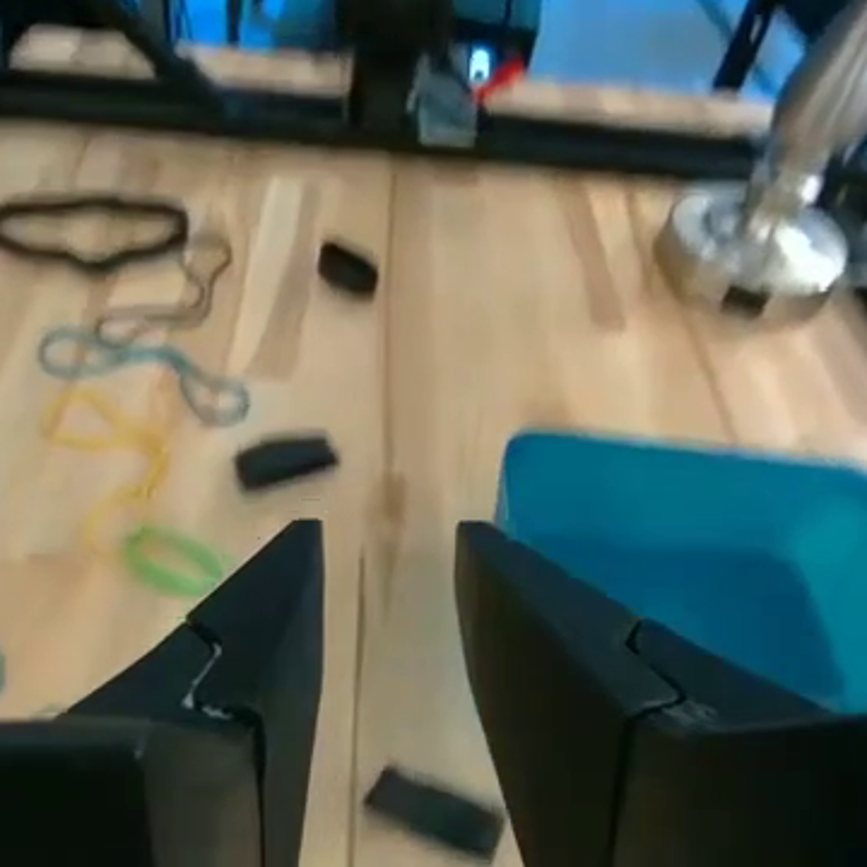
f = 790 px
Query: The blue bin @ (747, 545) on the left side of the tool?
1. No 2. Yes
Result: 1. No
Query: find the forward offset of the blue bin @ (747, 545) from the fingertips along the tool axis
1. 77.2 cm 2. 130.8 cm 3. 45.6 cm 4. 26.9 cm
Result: 4. 26.9 cm
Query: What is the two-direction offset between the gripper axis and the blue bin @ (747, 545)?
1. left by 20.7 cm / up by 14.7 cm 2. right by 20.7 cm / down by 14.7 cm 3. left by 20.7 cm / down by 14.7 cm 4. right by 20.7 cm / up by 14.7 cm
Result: 2. right by 20.7 cm / down by 14.7 cm
